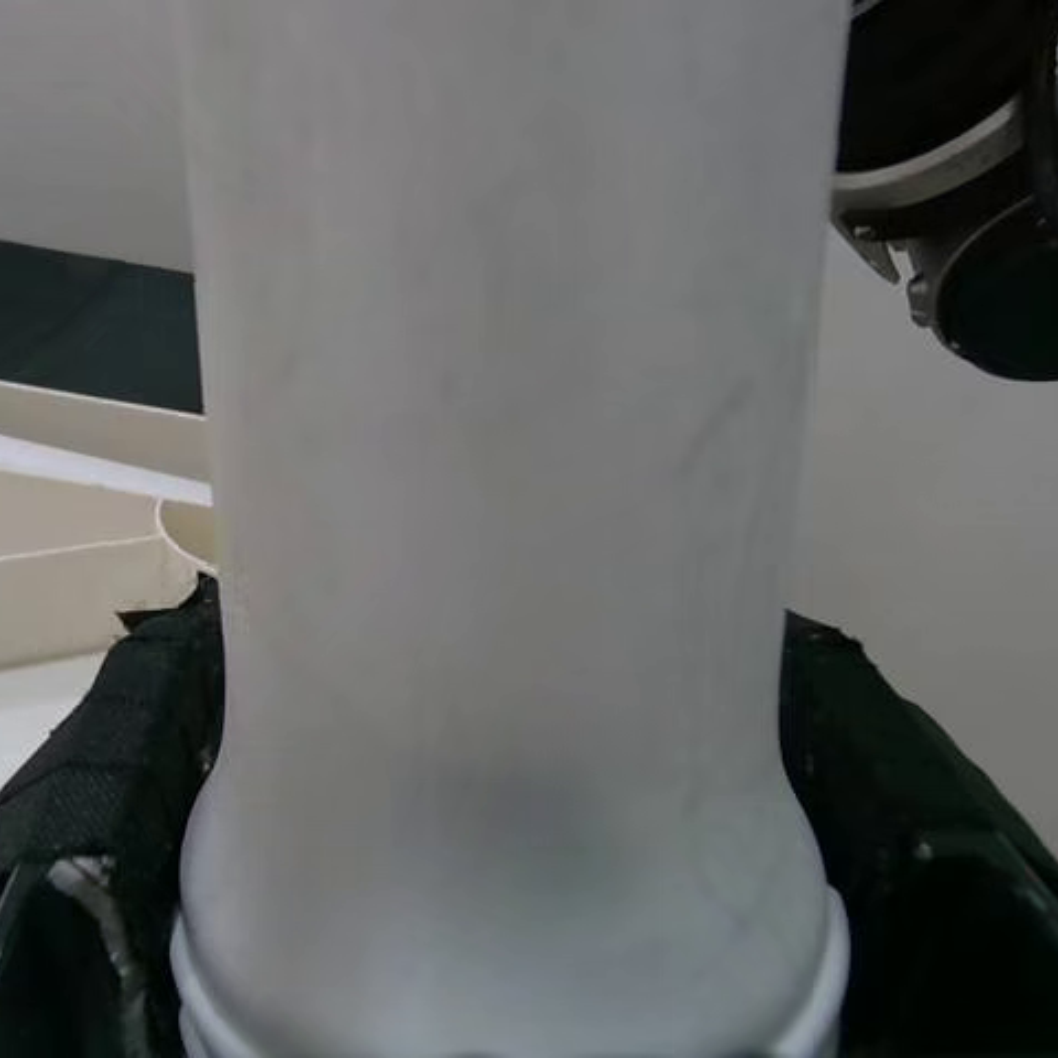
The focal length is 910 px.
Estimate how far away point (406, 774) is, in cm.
5.6
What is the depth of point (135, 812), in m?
0.06
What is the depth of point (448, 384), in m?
0.05
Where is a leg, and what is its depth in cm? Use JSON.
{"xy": [512, 554], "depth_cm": 5.3}
